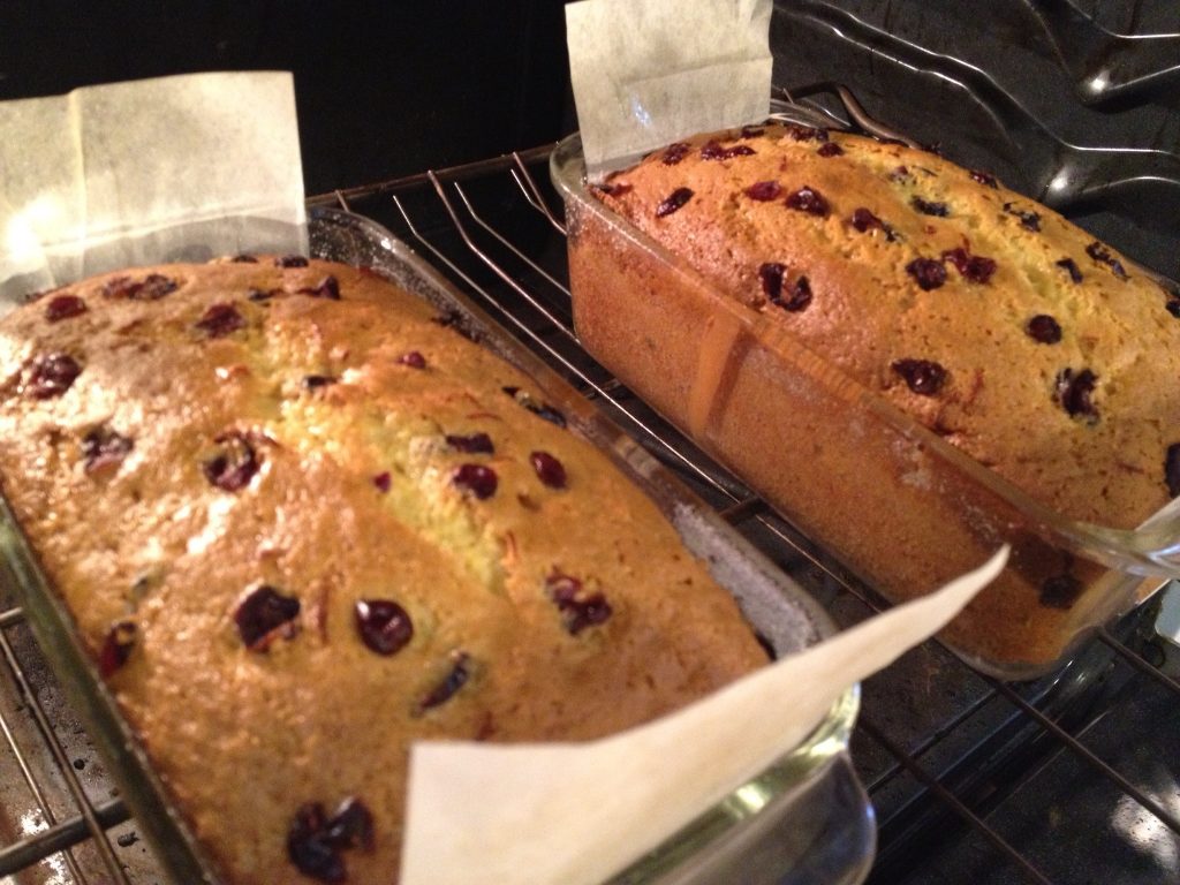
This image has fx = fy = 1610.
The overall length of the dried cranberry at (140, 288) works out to 0.018 m.
